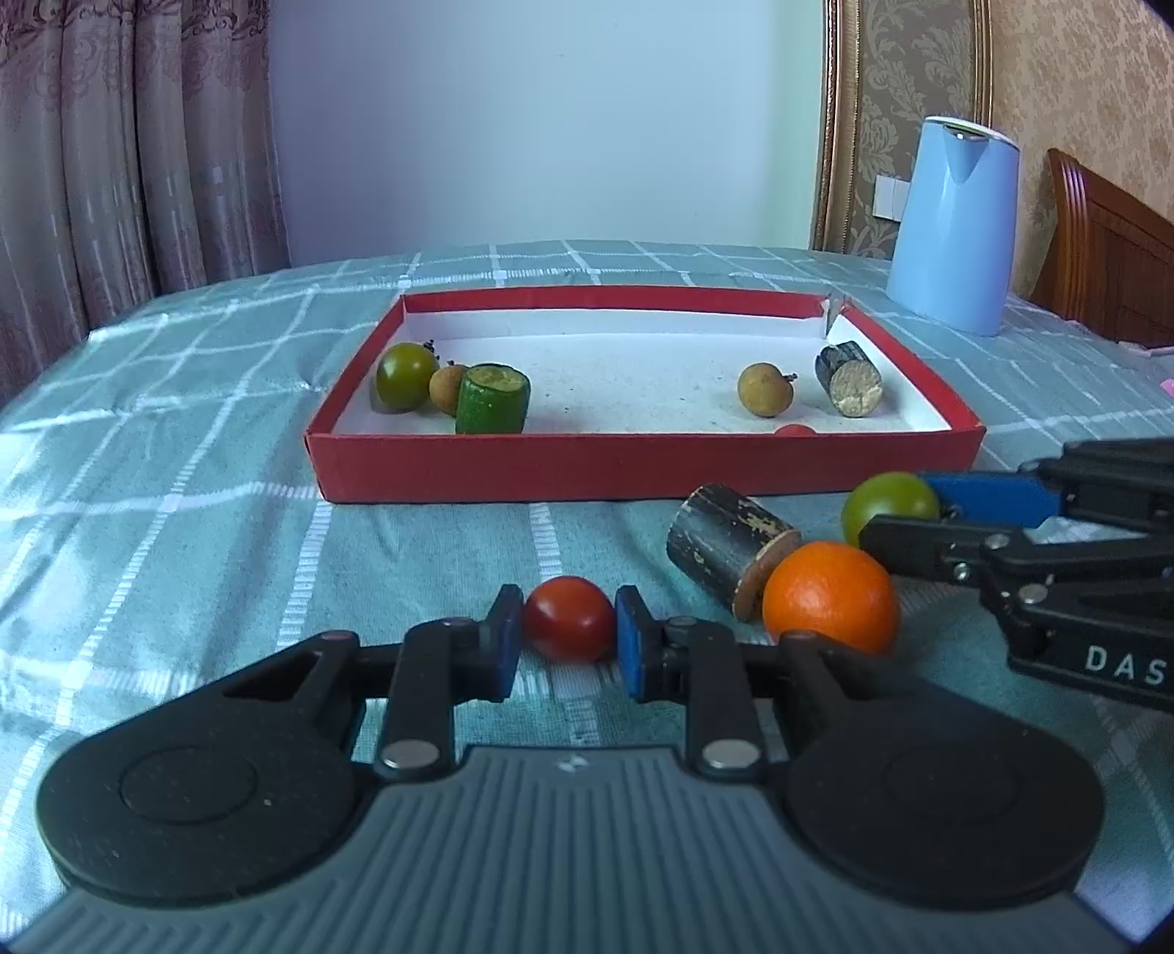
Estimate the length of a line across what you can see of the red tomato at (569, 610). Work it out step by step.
True size: about 2.4 cm
Endpoints: (569, 576), (569, 661)
Size in the image = 661 - 576 = 85 px
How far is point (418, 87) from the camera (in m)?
0.93
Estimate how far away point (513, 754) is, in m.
0.06
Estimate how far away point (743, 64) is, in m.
0.85
